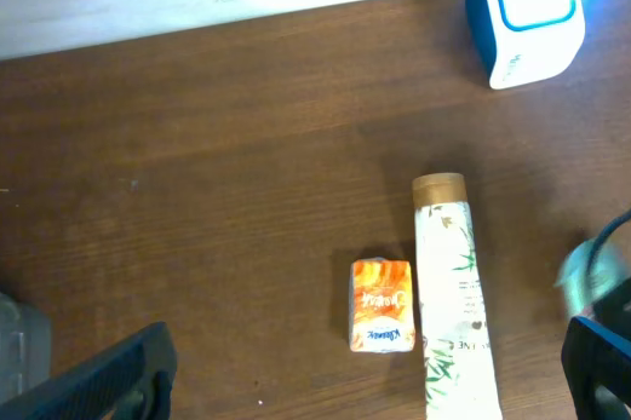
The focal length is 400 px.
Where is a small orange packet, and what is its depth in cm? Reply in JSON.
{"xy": [383, 331], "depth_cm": 33.3}
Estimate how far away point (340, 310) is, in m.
0.361
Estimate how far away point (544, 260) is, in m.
0.375
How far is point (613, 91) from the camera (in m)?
0.423
